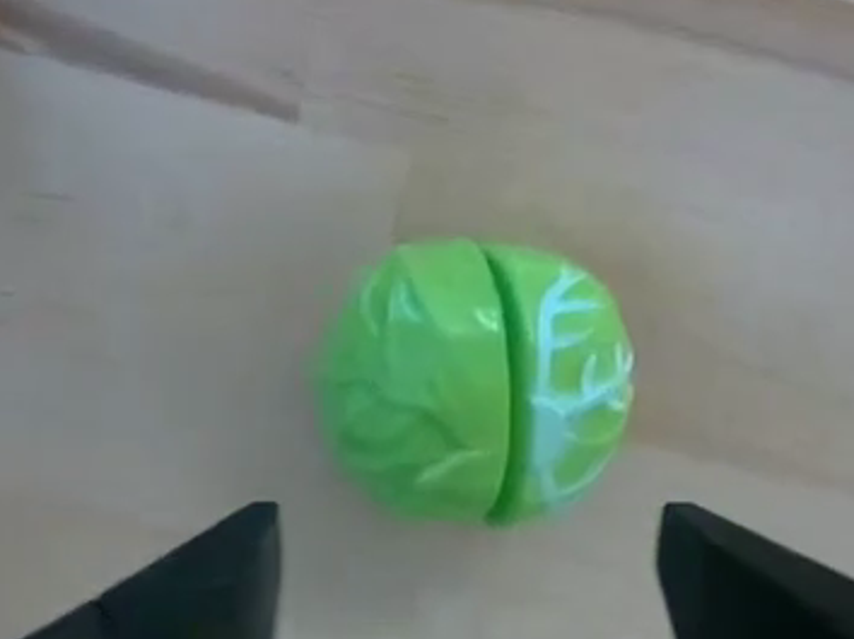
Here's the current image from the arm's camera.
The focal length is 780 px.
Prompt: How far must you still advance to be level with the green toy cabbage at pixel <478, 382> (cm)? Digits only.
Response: 1.9

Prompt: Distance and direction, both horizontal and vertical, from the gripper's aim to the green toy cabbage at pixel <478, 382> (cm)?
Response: 0.1 left and 1.8 up

